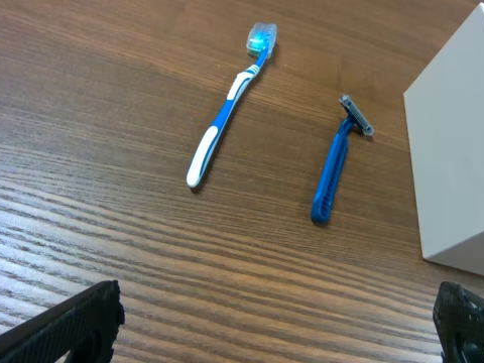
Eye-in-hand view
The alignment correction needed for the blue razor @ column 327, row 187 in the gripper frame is 0.03 meters to the right and 0.03 meters down.
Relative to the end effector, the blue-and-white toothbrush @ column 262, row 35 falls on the left.
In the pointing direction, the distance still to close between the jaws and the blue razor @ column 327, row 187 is 0.14 meters.
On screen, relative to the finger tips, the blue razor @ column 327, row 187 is higher.
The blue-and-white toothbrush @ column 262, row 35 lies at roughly 0.30 meters from the camera.
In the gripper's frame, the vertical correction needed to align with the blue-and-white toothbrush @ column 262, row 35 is 0.06 meters up.
